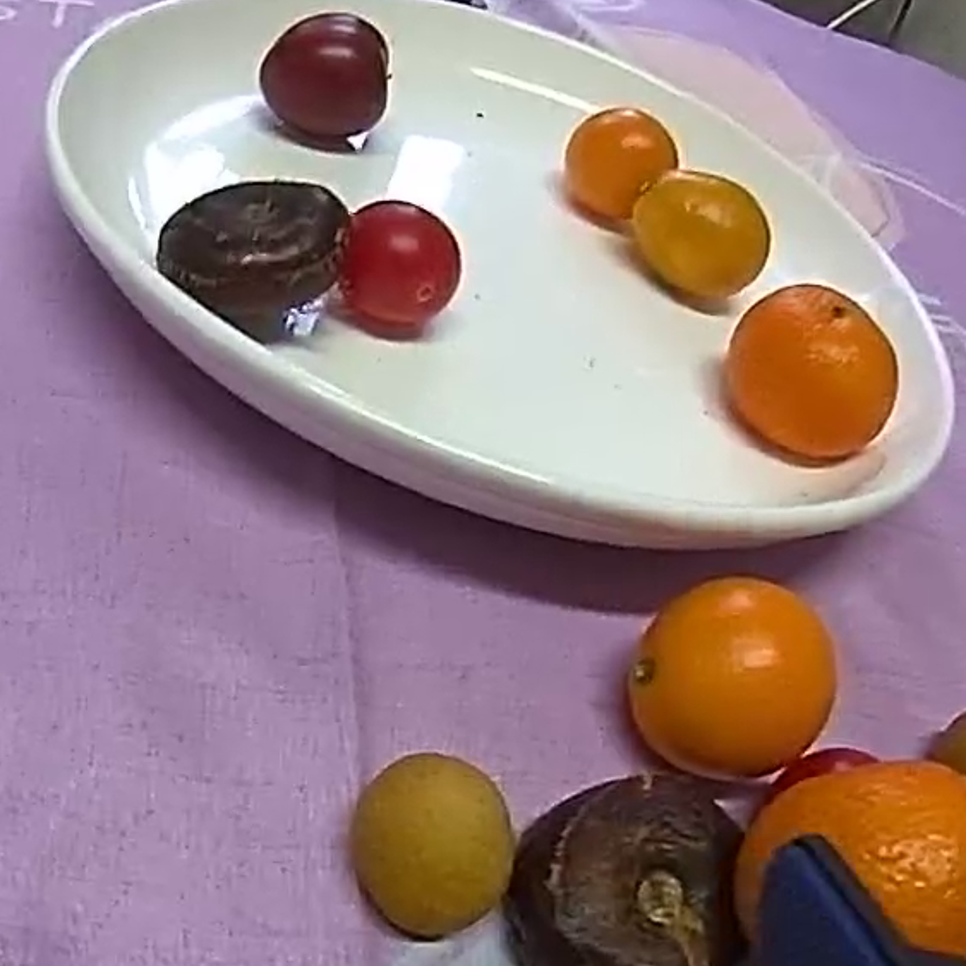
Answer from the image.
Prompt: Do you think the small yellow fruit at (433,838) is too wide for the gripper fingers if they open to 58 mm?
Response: No

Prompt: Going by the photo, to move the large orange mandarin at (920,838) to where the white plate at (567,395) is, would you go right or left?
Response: Left

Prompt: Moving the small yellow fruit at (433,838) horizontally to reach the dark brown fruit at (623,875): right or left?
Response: Right

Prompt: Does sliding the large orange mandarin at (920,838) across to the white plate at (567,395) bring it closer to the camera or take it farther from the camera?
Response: Farther

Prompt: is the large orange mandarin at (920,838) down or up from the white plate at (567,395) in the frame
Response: Down

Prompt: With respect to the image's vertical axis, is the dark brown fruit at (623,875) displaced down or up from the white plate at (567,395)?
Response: Down

